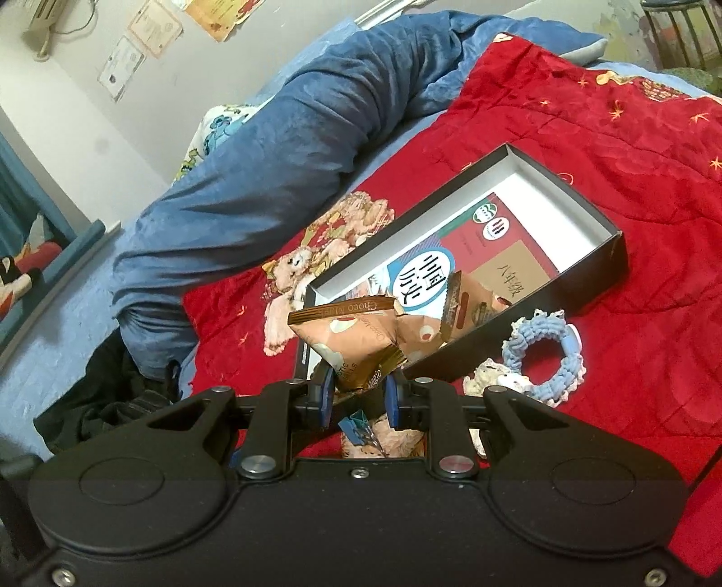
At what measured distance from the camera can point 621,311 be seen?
181 mm

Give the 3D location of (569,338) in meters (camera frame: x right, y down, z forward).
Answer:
(0.138, 0.036, 0.189)

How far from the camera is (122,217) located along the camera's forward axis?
3.632ft

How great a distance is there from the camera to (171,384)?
0.684 meters

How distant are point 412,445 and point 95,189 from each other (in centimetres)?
146.3

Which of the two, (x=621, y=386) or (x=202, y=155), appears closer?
(x=621, y=386)

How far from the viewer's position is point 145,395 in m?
0.633

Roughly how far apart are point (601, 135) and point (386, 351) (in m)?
0.364

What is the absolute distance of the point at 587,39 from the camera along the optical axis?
0.407 m

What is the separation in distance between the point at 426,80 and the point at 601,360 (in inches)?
30.72

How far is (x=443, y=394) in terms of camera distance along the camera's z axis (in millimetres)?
89

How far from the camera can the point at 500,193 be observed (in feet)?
1.130

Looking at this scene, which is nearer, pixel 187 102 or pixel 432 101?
pixel 432 101

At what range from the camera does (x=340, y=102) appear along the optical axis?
67.0cm

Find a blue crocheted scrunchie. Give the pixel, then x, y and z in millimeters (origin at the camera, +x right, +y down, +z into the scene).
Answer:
[543, 359], at (128, 52, 204)

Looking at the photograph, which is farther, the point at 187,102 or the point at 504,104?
the point at 187,102

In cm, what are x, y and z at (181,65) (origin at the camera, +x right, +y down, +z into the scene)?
(-73.5, -90.2, 102.8)

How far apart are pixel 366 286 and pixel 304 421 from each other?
32.6 centimetres
